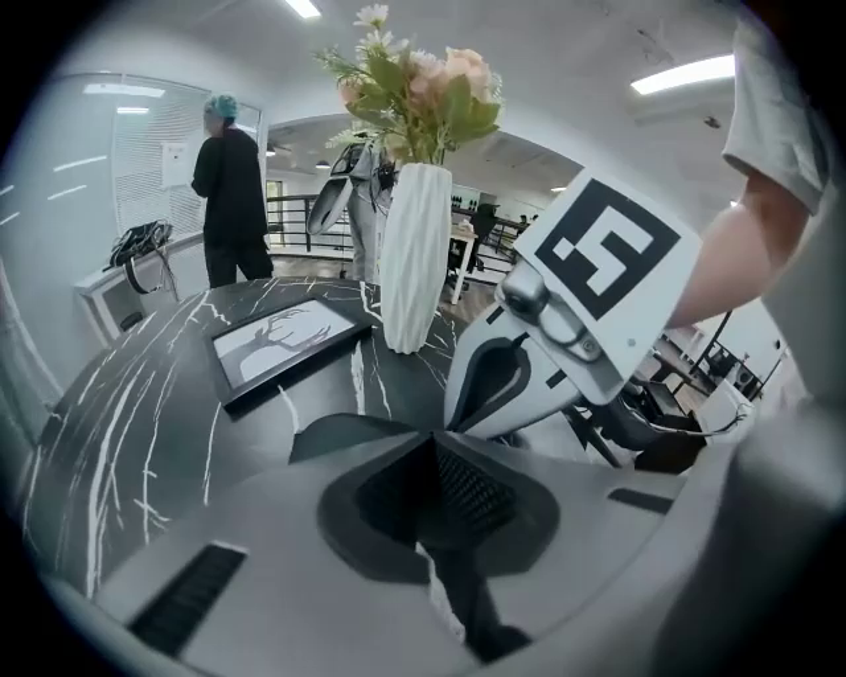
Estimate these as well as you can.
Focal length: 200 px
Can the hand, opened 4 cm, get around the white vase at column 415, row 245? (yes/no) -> no
